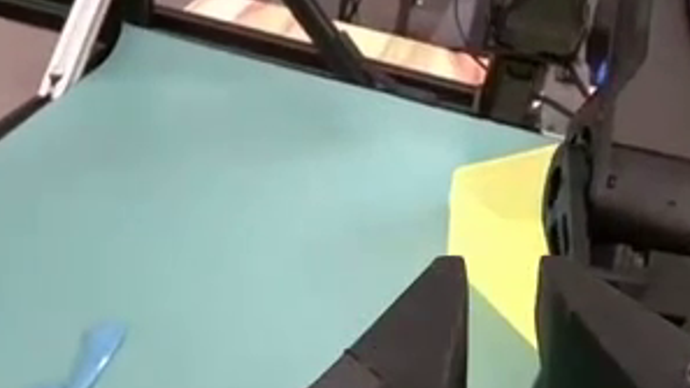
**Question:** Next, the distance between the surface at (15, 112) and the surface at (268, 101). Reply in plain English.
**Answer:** The surface at (268, 101) lies at a distance from the surface at (15, 112) of about 20.3 cm.

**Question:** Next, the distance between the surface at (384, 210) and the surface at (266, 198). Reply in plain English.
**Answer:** The surface at (266, 198) lies at a distance from the surface at (384, 210) of about 8.9 cm.

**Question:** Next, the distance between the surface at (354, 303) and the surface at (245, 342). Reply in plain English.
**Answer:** The surface at (245, 342) lies at a distance from the surface at (354, 303) of about 7.7 cm.

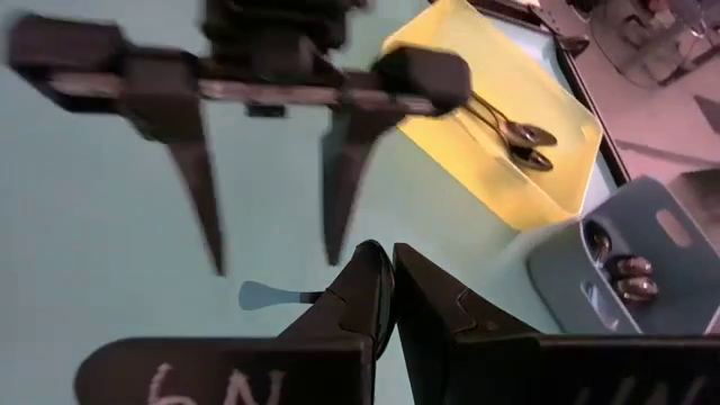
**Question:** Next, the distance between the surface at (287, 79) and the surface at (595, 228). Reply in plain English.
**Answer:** The surface at (595, 228) lies at a distance from the surface at (287, 79) of about 44.0 cm.

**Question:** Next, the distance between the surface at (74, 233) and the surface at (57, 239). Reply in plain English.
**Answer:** The surface at (57, 239) lies at a distance from the surface at (74, 233) of about 0.9 cm.

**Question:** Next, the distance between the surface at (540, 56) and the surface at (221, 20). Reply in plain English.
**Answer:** The surface at (221, 20) lies at a distance from the surface at (540, 56) of about 59.4 cm.

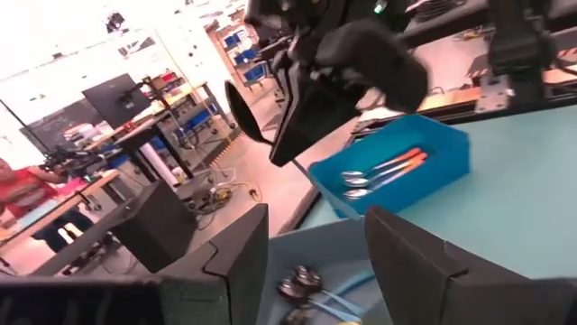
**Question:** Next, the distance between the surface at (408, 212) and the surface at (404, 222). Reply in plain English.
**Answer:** The surface at (404, 222) lies at a distance from the surface at (408, 212) of about 42.9 cm.

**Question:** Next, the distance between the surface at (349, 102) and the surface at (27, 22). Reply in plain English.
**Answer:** The surface at (27, 22) lies at a distance from the surface at (349, 102) of about 507.3 cm.

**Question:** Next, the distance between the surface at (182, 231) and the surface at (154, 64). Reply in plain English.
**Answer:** The surface at (154, 64) lies at a distance from the surface at (182, 231) of about 334.4 cm.

